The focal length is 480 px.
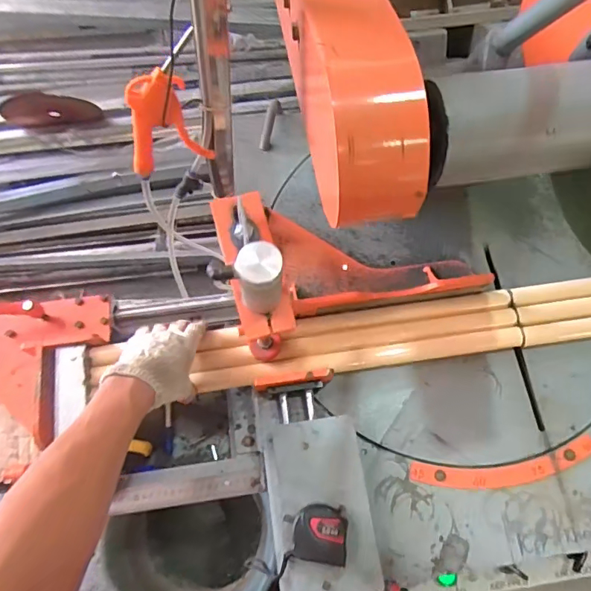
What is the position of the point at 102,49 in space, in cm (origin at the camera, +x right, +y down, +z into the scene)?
(-62.3, -79.3, 155.1)

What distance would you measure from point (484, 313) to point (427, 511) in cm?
27.4

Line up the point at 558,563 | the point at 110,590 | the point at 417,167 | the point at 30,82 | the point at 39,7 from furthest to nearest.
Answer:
1. the point at 30,82
2. the point at 39,7
3. the point at 110,590
4. the point at 558,563
5. the point at 417,167

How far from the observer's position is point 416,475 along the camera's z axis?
2.043ft

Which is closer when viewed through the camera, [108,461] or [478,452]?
[108,461]

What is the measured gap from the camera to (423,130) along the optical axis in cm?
31.9

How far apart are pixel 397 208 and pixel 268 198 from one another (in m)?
0.431

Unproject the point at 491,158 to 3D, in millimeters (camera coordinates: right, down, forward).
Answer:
(150, -105, 367)

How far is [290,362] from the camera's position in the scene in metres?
0.653

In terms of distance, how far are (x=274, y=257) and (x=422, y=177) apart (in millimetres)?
126

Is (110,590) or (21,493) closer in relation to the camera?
(21,493)

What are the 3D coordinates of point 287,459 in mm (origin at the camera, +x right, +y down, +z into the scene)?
(-10, 204, 599)

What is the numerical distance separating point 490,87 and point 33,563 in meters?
0.456

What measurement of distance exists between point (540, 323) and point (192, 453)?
0.540 metres

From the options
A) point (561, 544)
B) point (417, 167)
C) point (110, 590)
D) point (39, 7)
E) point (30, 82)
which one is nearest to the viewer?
point (417, 167)

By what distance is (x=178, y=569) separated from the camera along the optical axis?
1158 millimetres

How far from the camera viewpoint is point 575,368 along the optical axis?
26.41 inches

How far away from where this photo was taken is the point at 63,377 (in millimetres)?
620

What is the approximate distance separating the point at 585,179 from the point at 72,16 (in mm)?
1467

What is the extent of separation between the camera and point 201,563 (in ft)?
3.832

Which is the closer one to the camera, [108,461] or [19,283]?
[108,461]

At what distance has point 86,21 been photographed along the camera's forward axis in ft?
4.664

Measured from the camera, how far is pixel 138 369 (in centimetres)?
49.6
